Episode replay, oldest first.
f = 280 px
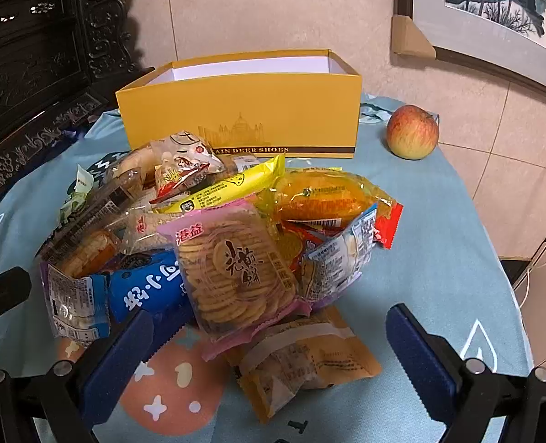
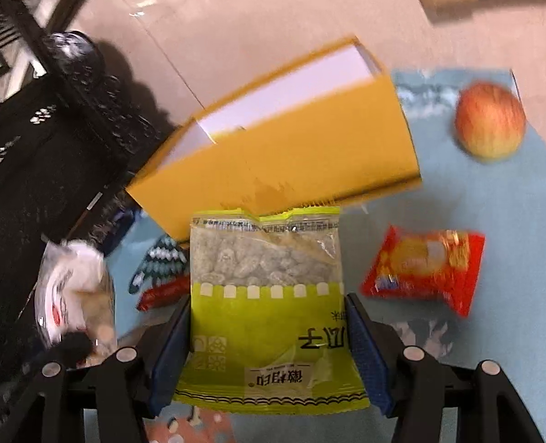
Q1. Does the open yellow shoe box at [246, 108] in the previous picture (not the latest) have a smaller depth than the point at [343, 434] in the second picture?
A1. no

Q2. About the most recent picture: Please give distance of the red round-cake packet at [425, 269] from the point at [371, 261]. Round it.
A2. ~6 cm

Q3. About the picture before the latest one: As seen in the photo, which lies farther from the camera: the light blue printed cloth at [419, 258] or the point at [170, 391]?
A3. the light blue printed cloth at [419, 258]

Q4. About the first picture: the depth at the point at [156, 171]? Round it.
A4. ~28 cm

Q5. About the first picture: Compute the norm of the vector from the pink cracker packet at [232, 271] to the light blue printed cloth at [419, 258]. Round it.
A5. ~17 cm

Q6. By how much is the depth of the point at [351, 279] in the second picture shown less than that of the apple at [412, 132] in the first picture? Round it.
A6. 11 cm

